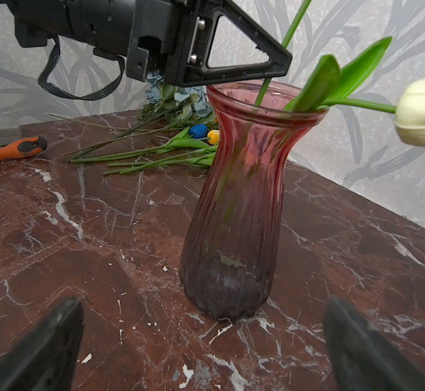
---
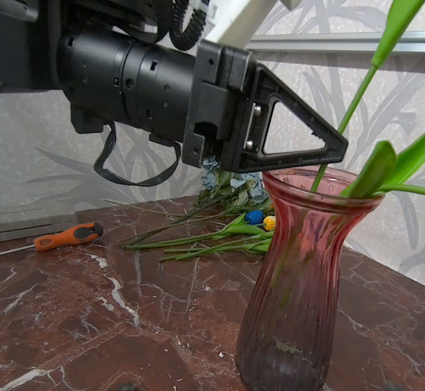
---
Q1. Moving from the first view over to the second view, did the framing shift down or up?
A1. up

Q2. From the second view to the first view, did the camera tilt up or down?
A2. down

